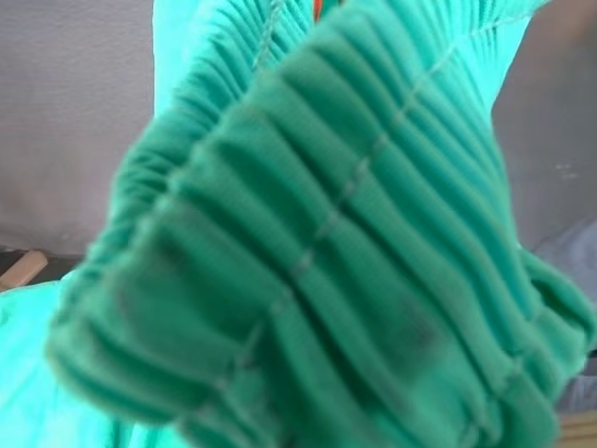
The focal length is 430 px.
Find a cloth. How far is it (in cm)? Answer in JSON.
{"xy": [308, 293], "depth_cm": 6.0}
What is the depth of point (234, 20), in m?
0.08
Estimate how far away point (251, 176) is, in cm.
6.0
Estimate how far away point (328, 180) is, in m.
0.06
